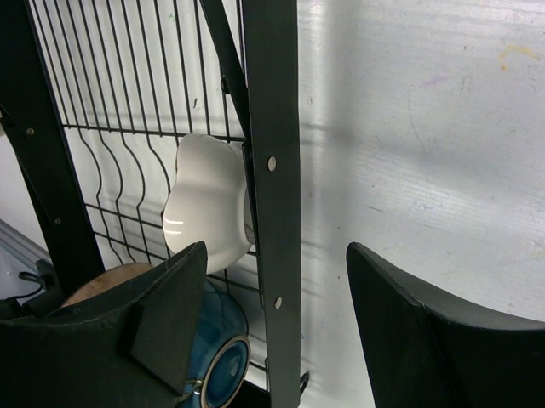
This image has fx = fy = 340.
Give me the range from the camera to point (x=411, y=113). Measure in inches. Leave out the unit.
7.5
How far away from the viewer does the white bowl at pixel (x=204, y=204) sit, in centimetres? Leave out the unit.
20.7
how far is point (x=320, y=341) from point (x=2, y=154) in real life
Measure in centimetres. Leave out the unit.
58.0
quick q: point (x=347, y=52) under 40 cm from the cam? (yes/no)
Yes.
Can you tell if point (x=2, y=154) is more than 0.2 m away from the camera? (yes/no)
Yes.
